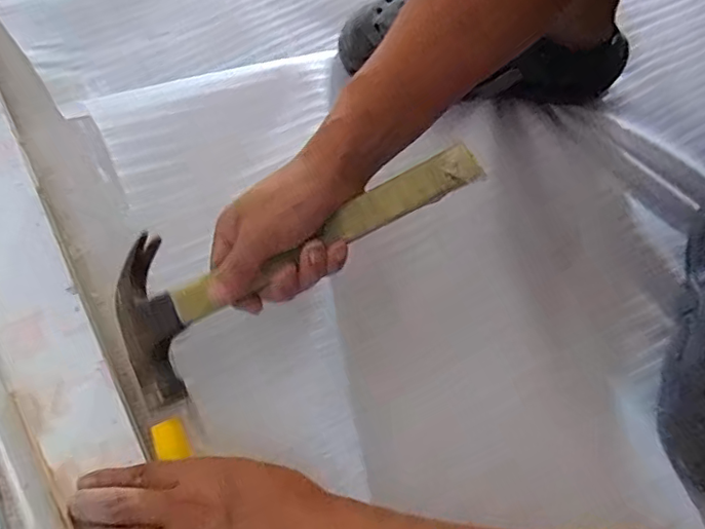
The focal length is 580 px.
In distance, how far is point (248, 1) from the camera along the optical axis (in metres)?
0.651

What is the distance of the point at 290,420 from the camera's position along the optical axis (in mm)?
453

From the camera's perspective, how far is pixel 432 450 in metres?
0.477

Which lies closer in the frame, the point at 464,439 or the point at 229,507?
the point at 229,507

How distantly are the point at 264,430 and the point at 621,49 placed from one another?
20.68 inches

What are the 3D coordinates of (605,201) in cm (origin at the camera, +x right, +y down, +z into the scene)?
(24.8, -6.2, 58.1)

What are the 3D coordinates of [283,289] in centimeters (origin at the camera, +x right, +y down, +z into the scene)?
(-5.1, 1.8, 42.1)

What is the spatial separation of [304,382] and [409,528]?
6.22 inches

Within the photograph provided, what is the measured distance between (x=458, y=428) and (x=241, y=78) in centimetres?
37.1

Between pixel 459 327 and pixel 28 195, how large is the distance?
39.9cm

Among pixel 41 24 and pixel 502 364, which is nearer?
pixel 502 364

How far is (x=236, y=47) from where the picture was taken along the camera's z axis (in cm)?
62.6

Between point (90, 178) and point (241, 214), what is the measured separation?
0.239 m

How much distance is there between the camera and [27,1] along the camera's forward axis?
23.29 inches

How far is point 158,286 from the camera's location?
47.2cm

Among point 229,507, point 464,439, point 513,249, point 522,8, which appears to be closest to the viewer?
point 229,507

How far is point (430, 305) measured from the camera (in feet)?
1.740

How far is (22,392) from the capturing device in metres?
0.412

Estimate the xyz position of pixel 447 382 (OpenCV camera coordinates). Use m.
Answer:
(0.080, 0.099, 0.500)

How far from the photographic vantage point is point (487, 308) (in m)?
0.530

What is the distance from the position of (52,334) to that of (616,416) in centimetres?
45.3

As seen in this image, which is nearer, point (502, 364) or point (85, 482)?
point (85, 482)

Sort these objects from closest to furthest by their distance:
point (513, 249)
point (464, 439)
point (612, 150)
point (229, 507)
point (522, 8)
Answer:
point (229, 507) → point (522, 8) → point (464, 439) → point (513, 249) → point (612, 150)
